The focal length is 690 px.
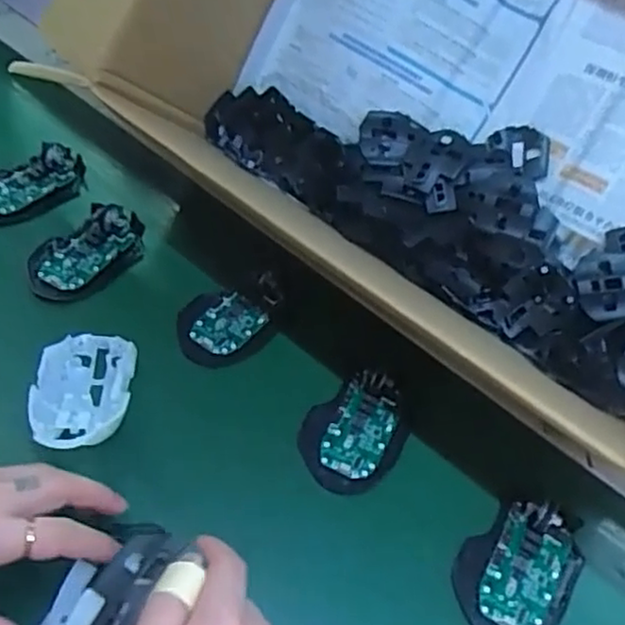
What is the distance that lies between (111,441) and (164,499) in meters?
0.060

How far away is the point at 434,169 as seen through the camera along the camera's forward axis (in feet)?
1.970

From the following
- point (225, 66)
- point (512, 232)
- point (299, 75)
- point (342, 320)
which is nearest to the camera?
point (512, 232)

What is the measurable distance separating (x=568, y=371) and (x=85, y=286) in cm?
40.6

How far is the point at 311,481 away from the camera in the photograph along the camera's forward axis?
50.6 cm

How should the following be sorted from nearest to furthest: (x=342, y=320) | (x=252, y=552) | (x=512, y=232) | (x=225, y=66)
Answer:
1. (x=252, y=552)
2. (x=512, y=232)
3. (x=342, y=320)
4. (x=225, y=66)

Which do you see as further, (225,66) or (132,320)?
(225,66)

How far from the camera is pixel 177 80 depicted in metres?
0.982

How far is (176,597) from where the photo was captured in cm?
34.9

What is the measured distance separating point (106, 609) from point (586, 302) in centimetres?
40.9

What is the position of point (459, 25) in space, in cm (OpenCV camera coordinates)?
(13.3, -25.9, 62.7)

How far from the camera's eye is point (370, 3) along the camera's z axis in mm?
637

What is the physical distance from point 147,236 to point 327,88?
222 millimetres

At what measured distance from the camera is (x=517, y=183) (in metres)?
0.577

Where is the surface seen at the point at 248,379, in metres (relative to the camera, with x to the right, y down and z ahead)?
(-0.052, 0.054, 0.560)

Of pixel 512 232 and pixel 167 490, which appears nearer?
pixel 167 490

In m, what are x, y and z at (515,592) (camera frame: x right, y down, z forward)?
(0.137, 0.189, 0.466)

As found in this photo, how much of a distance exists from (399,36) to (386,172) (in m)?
0.127

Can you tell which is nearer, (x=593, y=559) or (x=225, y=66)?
(x=593, y=559)

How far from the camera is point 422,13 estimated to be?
62.9cm

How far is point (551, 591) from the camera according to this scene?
1.546 ft

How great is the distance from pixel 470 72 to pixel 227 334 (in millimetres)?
325

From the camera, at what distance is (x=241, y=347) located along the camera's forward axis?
57.5 centimetres
